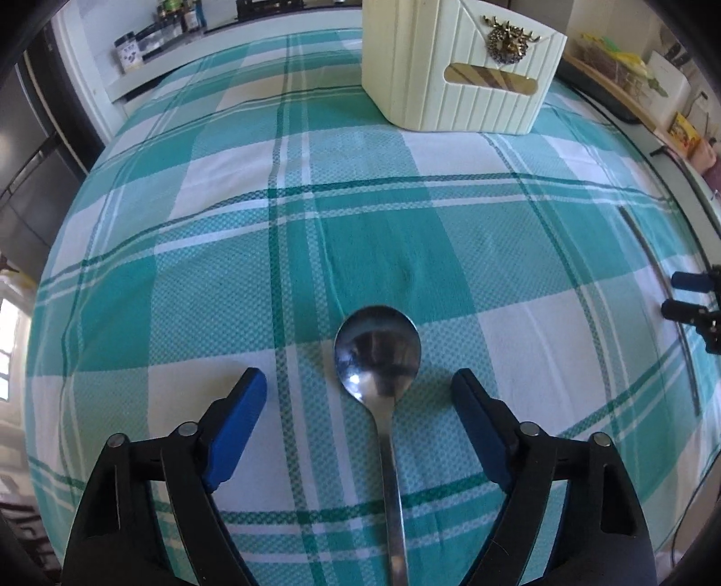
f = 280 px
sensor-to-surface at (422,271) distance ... 141 mm
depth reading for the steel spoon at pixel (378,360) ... 106 mm
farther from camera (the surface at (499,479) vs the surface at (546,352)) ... The surface at (546,352)
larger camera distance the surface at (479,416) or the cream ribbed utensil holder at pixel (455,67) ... The cream ribbed utensil holder at pixel (455,67)
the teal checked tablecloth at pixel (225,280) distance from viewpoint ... 138 mm
